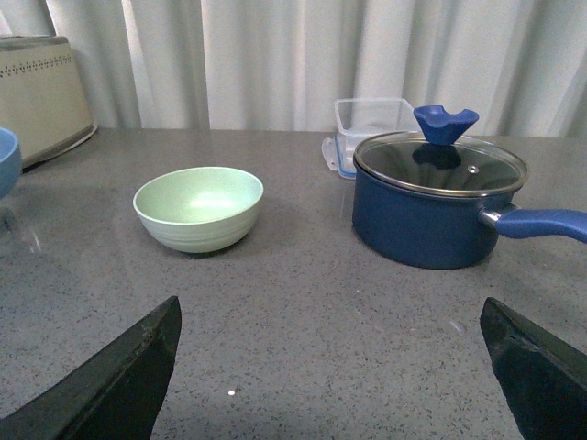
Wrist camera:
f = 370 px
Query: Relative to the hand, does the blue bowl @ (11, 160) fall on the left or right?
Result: left
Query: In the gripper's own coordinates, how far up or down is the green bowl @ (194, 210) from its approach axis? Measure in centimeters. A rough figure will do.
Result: down by 14
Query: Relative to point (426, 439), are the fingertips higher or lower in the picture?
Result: higher
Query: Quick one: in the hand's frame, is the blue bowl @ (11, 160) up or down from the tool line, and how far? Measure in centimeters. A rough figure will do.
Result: down by 6
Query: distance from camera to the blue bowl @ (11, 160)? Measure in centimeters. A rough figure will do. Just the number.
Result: 36
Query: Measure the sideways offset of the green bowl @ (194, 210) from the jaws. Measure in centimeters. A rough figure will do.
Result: left by 13
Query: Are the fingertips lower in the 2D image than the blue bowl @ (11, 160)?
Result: yes
